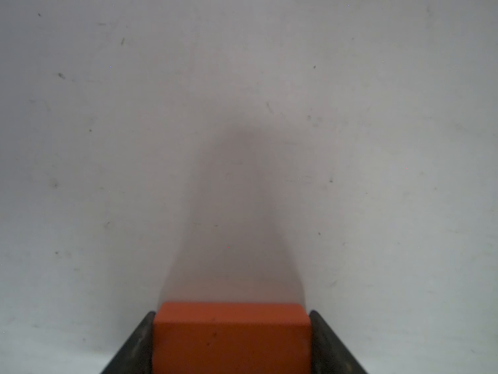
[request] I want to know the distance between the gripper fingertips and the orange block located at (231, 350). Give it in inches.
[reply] 0.5 in
